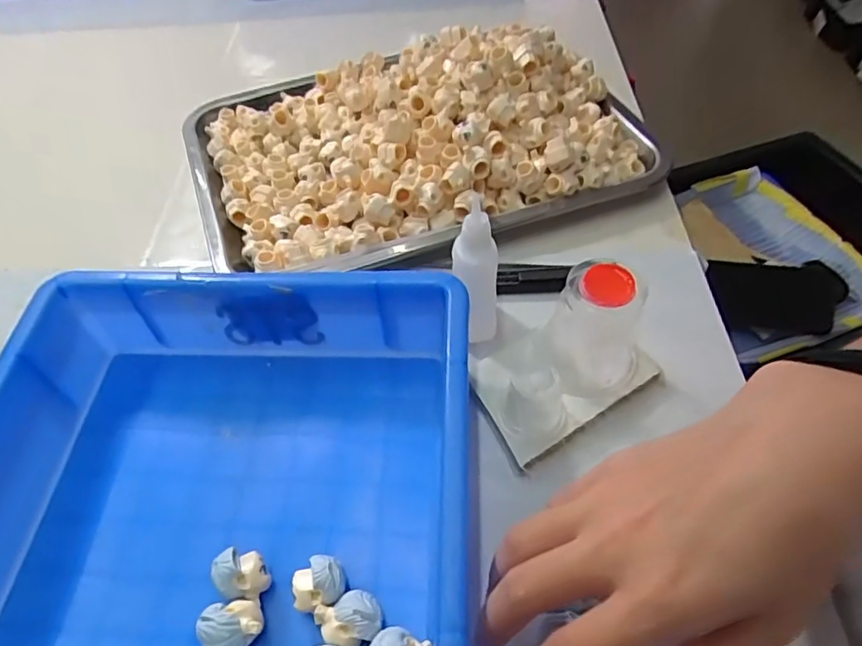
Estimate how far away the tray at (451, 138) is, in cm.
44.1
